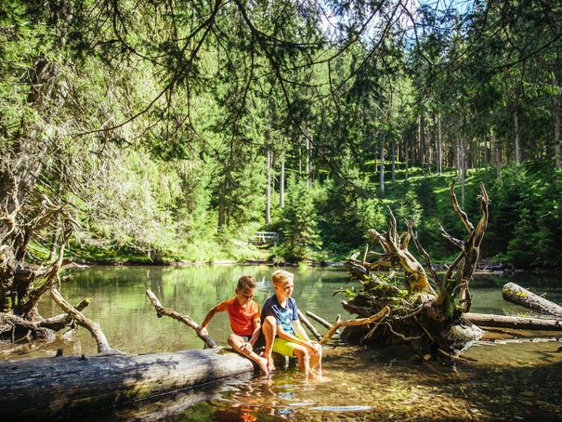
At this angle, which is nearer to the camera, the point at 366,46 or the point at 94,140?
the point at 366,46

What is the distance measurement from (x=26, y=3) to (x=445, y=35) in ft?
13.4

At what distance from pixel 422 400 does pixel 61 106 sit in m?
10.9

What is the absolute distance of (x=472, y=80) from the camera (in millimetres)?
4699

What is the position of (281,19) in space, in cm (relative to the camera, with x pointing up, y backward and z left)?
(190, -428, -1)

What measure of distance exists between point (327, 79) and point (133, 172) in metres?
9.98

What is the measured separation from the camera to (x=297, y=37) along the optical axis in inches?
191

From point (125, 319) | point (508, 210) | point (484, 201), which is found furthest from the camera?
point (508, 210)

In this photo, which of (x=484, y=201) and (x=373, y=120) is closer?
(x=373, y=120)

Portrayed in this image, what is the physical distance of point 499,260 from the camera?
26149 mm

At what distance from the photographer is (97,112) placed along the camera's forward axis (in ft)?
36.6

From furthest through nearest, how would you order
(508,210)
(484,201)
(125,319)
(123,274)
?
(508,210) > (123,274) > (125,319) > (484,201)

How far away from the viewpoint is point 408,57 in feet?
14.4

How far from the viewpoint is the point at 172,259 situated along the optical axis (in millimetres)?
31059

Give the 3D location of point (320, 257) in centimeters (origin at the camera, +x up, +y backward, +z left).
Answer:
(-379, -3472, -316)

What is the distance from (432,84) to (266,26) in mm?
1971

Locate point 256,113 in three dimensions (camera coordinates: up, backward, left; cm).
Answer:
(108, -480, 27)

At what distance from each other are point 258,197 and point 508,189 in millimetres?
21472

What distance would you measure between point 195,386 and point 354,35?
169 inches

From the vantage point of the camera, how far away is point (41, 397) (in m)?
3.86

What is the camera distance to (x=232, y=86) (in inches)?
189

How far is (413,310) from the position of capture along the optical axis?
23.0ft

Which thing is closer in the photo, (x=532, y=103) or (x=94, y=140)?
(x=532, y=103)
